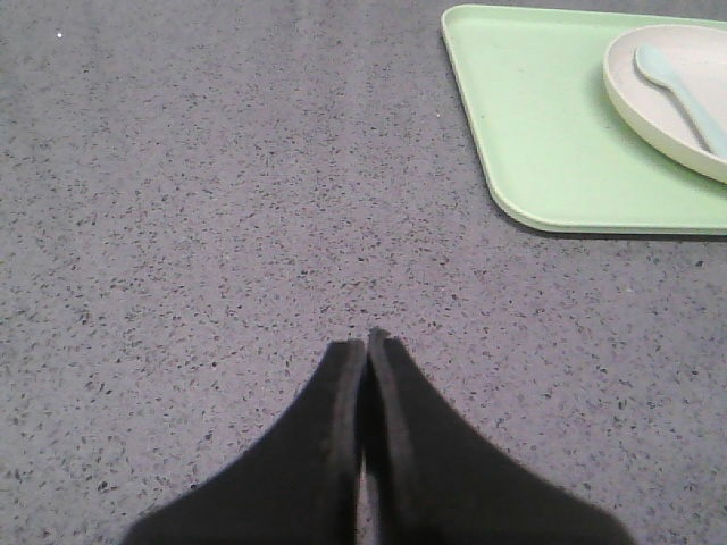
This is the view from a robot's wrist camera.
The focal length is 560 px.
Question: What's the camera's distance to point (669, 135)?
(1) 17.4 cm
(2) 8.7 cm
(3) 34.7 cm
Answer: 3

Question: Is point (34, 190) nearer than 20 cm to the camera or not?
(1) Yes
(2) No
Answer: 2

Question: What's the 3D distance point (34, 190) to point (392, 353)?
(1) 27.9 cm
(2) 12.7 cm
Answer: 1

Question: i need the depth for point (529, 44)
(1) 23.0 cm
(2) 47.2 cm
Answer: 2

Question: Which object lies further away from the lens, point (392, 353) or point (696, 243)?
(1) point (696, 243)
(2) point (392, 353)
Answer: 1

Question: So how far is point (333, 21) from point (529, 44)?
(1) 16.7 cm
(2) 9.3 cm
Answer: 1

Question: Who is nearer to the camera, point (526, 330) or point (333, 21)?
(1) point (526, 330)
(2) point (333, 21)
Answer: 1

